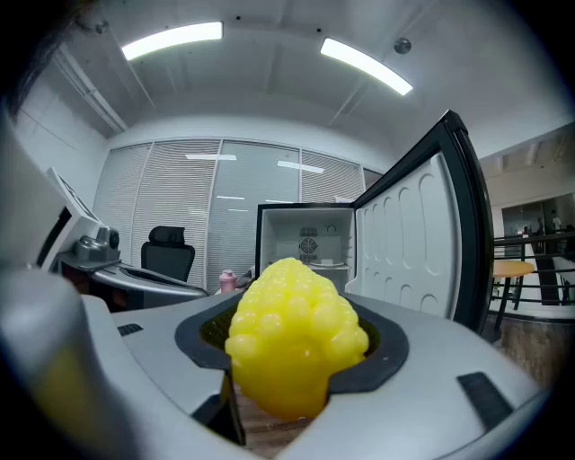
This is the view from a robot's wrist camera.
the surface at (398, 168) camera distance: 19.9 centimeters
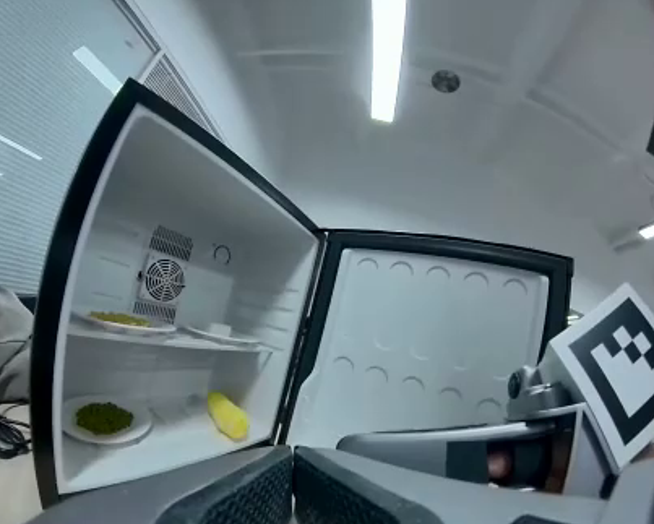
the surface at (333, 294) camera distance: 42.9 centimeters
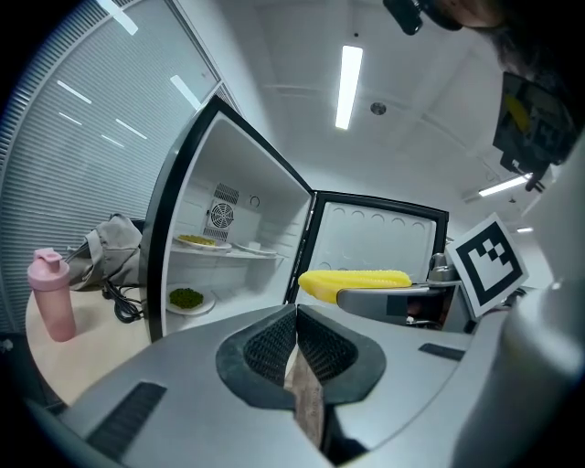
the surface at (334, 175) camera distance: 265.4 centimeters
